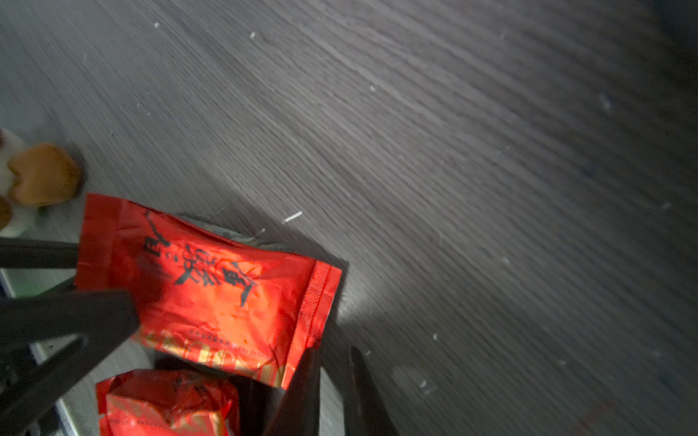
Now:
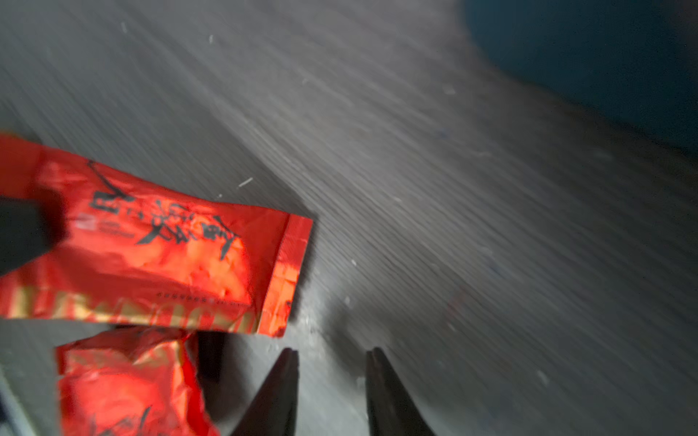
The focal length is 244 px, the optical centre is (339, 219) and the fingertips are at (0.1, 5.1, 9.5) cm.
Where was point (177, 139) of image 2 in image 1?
[214, 158]
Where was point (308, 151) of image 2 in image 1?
[375, 183]
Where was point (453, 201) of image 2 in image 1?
[597, 271]
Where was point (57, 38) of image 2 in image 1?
[92, 40]
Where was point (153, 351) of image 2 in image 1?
[191, 417]
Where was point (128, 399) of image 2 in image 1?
out of view
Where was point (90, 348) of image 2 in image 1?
[127, 397]
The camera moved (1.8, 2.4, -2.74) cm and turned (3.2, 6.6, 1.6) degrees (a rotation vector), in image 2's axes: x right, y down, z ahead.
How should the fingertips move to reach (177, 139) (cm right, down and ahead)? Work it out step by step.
In image 1: (214, 158)
Lens distortion: small
With the camera's turn undone = (214, 158) rotated by (-3.2, -6.6, -1.6) degrees = (176, 173)
Disparity in y = 173 - 139 = 34 px
Pixels from centre = 173 - 219 = -46 px
Depth = (focal length · move down - pixels from centre · move ahead) / disparity = (244 · 2.4 - (-46) · (-2.74)) / 34 = (585.6 - 126.04) / 34 = 459.56 / 34 = 13.5 cm
Right of the camera ≈ -8.9 cm
Down from the camera ≈ -4.1 cm
From the fingertips = (right, down, depth) - fingertips = (-8.9, -4.1, 13.5) - (0.1, 5.1, 9.5) = (-9.0, -9.2, 4.0) cm
Between the fingers? no
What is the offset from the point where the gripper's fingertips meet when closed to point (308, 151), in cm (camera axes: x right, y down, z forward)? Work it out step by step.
In image 1: (375, 183)
Lens distortion: small, but non-square pixels can throw off triangulation
Depth ≈ 12.2 cm
Right of the camera ≈ -1.5 cm
Down from the camera ≈ -3.2 cm
From the fingertips = (right, down, depth) - fingertips = (-1.5, -3.2, 12.2) - (0.1, 5.1, 9.5) = (-1.6, -8.3, 2.7) cm
Between the fingers? no
